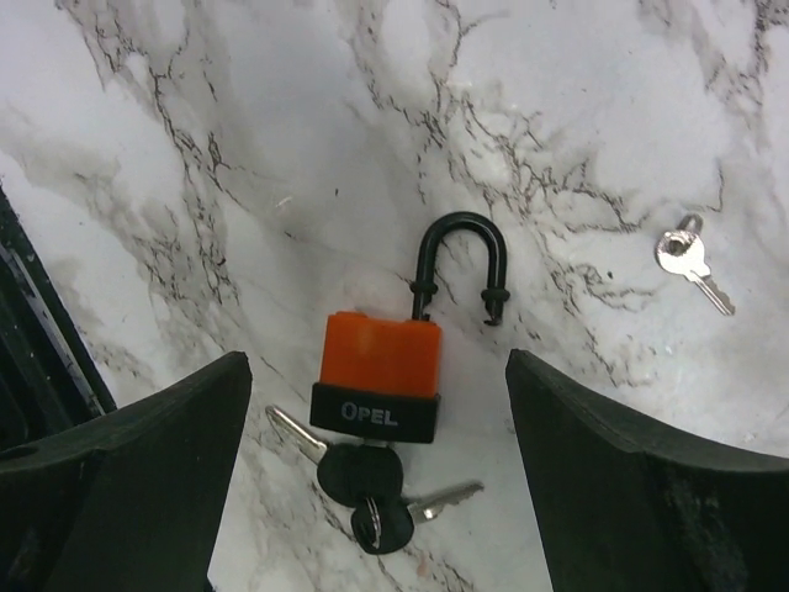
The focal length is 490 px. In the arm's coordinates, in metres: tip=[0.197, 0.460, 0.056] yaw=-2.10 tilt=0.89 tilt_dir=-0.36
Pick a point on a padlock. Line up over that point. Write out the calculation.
Padlock: at (376, 389)
Spot straight below the gripper: (392, 354)
Error right in the picture ≈ -0.006 m
Error up in the picture ≈ -0.012 m
Picture right, in the arm's axes = (cos(yaw), sin(yaw)) = (cos(-2.10), sin(-2.10)) = (-0.505, -0.863)
Picture up, in the arm's axes = (-sin(yaw), cos(yaw)) = (0.863, -0.505)
Move = error right × picture right + error up × picture up = -0.006 × (-0.505, -0.863) + (-0.012) × (0.863, -0.505) = (-0.007, 0.011) m
Goal = tip + move = (0.197, 0.460) + (-0.007, 0.011) = (0.190, 0.471) m
Length of the move = √((-0.007)² + 0.011²) = 0.013 m
Lined up before moving (within 0.02 m)? 0.013 < 0.02, so yes
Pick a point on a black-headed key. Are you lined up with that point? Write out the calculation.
Black-headed key: at (354, 471)
Spot straight below the gripper: (392, 354)
Error right in the picture ≈ -0.016 m
Error up in the picture ≈ -0.043 m
Picture right, in the arm's axes = (cos(yaw), sin(yaw)) = (cos(-2.10), sin(-2.10)) = (-0.505, -0.863)
Picture up, in the arm's axes = (-sin(yaw), cos(yaw)) = (0.863, -0.505)
Move = error right × picture right + error up × picture up = -0.016 × (-0.505, -0.863) + (-0.043) × (0.863, -0.505) = (-0.029, 0.036) m
Goal = tip + move = (0.197, 0.460) + (-0.029, 0.036) = (0.168, 0.496) m
Length of the move = √((-0.029)² + 0.036²) = 0.046 m
Lined up (within 0.02 m)? 0.046 ≥ 0.02, so no
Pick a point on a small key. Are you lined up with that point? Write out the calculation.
Small key: at (385, 524)
Spot straight below the gripper: (392, 354)
Error right in the picture ≈ -0.006 m
Error up in the picture ≈ -0.064 m
Picture right, in the arm's axes = (cos(yaw), sin(yaw)) = (cos(-2.10), sin(-2.10)) = (-0.505, -0.863)
Picture up, in the arm's axes = (-sin(yaw), cos(yaw)) = (0.863, -0.505)
Move = error right × picture right + error up × picture up = -0.006 × (-0.505, -0.863) + (-0.064) × (0.863, -0.505) = (-0.052, 0.037) m
Goal = tip + move = (0.197, 0.460) + (-0.052, 0.037) = (0.145, 0.497) m
Length of the move = √((-0.052)² + 0.037²) = 0.064 m
Lined up (within 0.02 m)? 0.064 ≥ 0.02, so no
